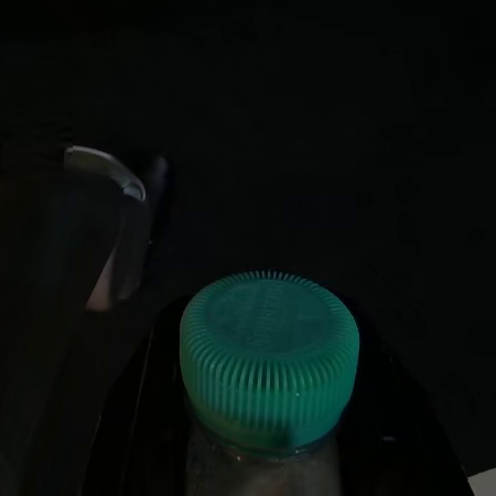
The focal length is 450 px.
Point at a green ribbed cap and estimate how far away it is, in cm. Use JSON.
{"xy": [269, 341], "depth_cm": 6.5}
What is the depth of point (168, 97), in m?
0.545
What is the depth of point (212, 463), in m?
0.065
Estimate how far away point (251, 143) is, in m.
0.559
